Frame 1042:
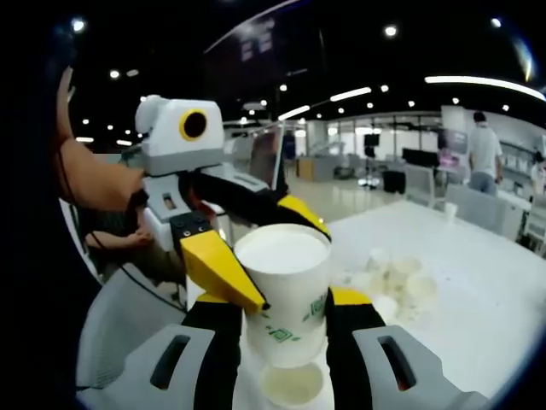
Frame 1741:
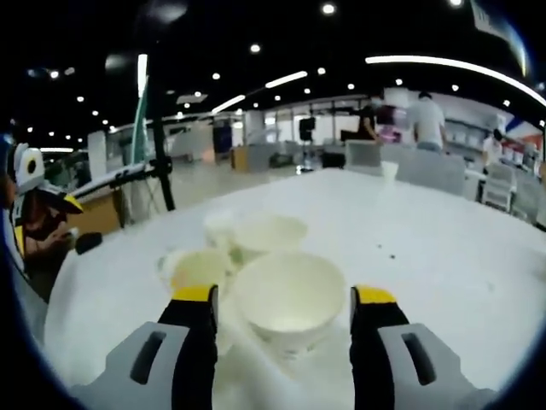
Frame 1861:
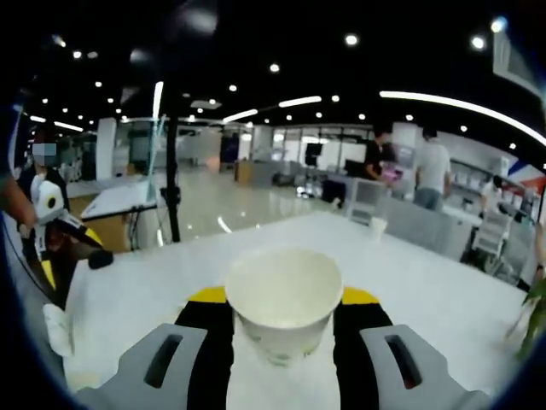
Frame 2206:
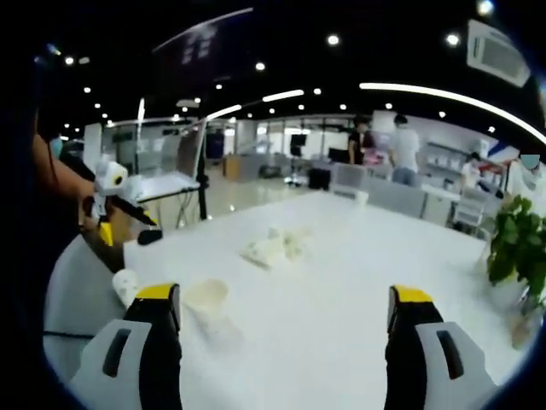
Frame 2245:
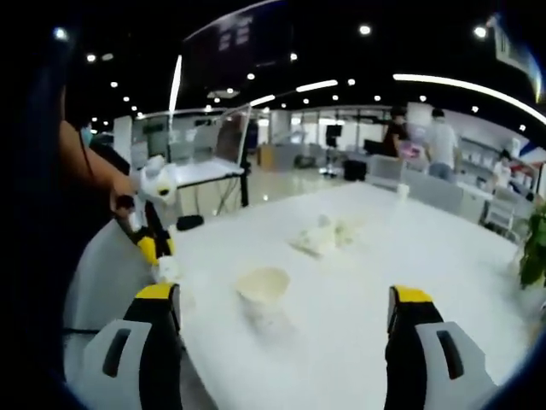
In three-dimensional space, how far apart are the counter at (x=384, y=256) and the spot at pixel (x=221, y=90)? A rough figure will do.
575 centimetres
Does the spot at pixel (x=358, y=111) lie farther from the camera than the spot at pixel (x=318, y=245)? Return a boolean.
True
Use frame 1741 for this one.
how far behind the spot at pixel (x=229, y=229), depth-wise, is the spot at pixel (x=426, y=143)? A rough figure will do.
124 centimetres
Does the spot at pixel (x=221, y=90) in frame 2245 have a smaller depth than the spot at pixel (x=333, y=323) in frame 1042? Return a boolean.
False
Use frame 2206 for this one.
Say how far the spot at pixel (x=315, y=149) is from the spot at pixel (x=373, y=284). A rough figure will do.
553 centimetres
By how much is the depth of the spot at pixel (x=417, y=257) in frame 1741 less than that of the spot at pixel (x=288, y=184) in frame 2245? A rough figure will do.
394 centimetres
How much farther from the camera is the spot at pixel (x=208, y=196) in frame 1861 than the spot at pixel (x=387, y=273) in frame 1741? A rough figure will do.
382 centimetres
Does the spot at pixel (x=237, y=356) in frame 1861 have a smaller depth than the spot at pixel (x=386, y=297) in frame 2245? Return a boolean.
True
